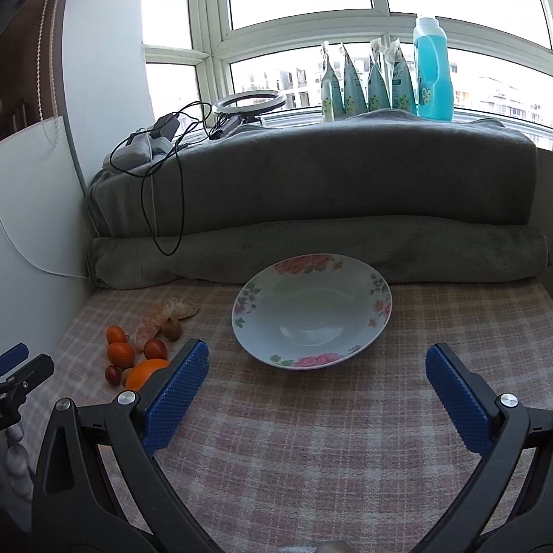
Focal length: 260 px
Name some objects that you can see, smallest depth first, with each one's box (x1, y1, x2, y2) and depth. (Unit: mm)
orange fruit: [125, 359, 169, 391], 197 mm
brown round fruit: [104, 365, 121, 386], 235 mm
orange fruit: [107, 342, 136, 369], 252 mm
brown round fruit: [143, 338, 168, 359], 261 mm
orange fruit: [106, 325, 128, 345], 276 mm
brown round fruit: [162, 317, 182, 342], 293 mm
gray blanket: [87, 110, 536, 238], 301 mm
white floral bowl: [232, 254, 392, 370], 310 mm
gray blanket: [89, 216, 548, 289], 323 mm

